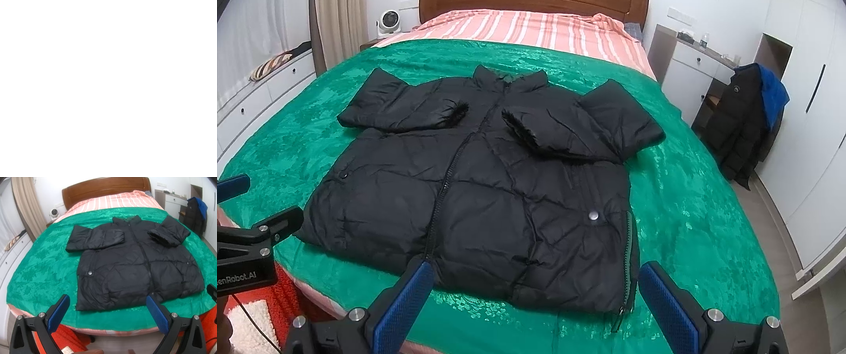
(1) Need depth of pixel column 128, row 213 from the camera. (Unit: m)
Solution: 0.808 m.
(2) At what distance from the camera does the black puffer jacket at column 130, row 266 appear, in m?
Solution: 0.282 m.
(3) Which of pixel column 119, row 216 and the green bedspread at column 39, row 266 is at the front, depth-wise?
Solution: The green bedspread at column 39, row 266.
(4) What's the range from the camera to pixel column 162, row 264, in m?
Solution: 0.266 m.
(5) Does pixel column 100, row 239 or pixel column 169, row 206 sit farther from the camera?
Solution: Pixel column 169, row 206.
(6) What's the length of the vector from the black puffer jacket at column 130, row 266 to the green bedspread at column 39, row 266, in m?
Solution: 0.516 m.
(7) How far is pixel column 185, row 272 from where the picture was taken, in m?
Solution: 0.238 m.
